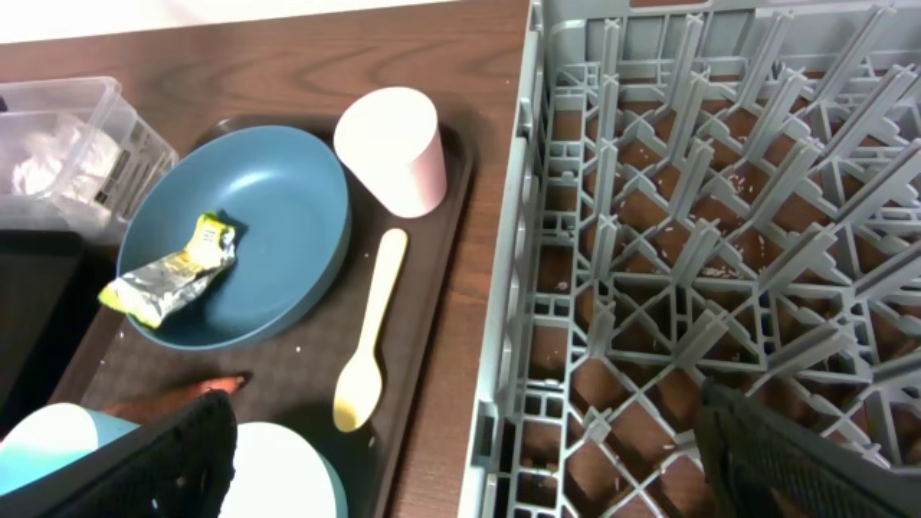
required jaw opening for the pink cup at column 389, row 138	9.5 centimeters
